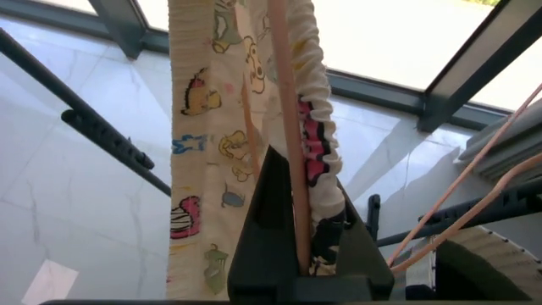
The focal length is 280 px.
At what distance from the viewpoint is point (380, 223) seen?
0.997 m

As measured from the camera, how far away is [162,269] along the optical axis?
95.4cm

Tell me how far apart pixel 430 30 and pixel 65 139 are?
1417 millimetres

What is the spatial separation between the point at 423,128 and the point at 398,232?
433 millimetres

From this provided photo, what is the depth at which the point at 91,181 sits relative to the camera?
1.048 meters

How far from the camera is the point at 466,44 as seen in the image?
90.6 centimetres

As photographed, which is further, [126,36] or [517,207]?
[126,36]

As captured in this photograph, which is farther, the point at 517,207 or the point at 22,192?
the point at 22,192

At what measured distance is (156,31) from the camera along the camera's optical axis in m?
1.183

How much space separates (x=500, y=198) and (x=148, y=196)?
1.030 m

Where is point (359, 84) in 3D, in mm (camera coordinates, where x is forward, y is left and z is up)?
(1107, -364, 278)

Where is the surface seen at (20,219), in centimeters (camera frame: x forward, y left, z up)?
(99.8, 92.6, -25.0)

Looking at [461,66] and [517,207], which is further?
[461,66]

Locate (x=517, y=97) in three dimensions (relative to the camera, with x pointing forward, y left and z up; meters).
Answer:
(1.013, -0.932, 0.209)

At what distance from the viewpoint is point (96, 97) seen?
3.734 feet

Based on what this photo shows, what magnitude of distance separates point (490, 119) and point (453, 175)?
10.20 inches

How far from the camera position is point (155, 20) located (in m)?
1.141

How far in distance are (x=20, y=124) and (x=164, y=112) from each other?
59.4 cm

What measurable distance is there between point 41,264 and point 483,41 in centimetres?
164.8

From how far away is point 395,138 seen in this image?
3.585 feet

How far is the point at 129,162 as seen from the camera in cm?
61.4
